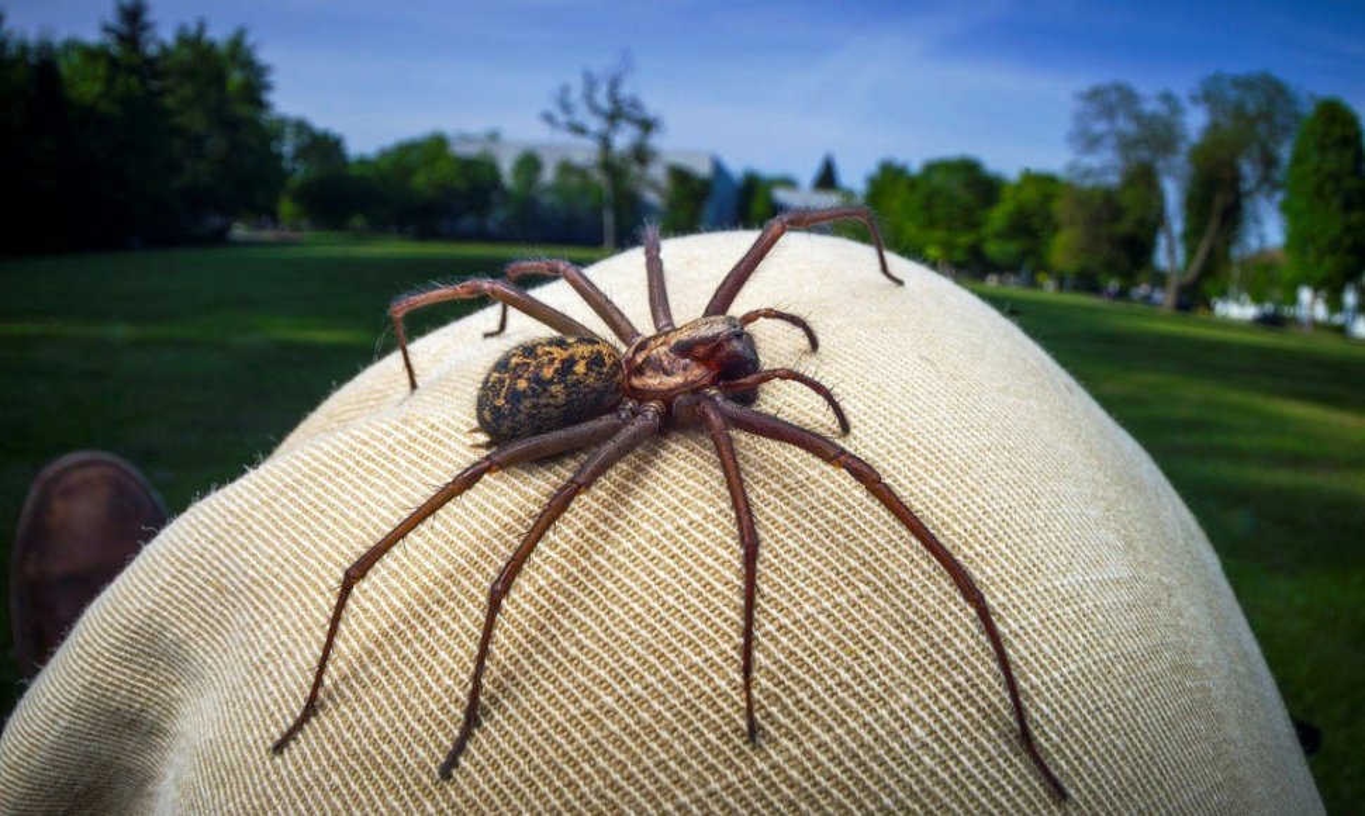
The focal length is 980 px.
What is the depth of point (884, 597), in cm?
25.9
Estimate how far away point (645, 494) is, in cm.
28.3
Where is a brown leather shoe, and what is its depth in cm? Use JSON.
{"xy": [75, 546], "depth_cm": 45.7}
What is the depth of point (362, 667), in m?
0.268
